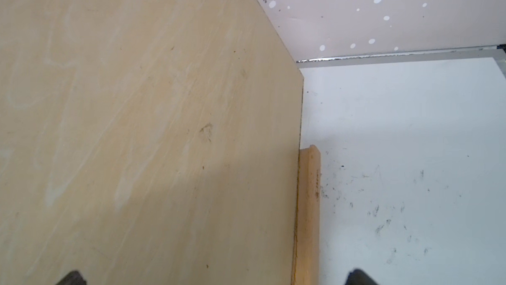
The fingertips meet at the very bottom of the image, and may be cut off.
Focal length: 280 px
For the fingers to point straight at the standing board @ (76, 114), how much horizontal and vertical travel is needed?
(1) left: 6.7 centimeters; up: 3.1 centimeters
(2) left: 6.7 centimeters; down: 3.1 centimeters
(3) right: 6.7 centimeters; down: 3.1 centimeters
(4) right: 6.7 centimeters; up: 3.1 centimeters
(1) left: 6.7 centimeters; up: 3.1 centimeters
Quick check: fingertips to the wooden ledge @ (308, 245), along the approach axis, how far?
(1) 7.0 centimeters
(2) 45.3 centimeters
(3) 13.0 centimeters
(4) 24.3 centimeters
(3) 13.0 centimeters
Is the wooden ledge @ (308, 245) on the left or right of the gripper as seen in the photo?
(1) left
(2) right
(2) right
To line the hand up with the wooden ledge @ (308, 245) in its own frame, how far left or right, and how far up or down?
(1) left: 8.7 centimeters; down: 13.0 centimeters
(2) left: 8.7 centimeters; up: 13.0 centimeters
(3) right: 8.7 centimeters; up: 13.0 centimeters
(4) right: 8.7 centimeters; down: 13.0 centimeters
(4) right: 8.7 centimeters; down: 13.0 centimeters
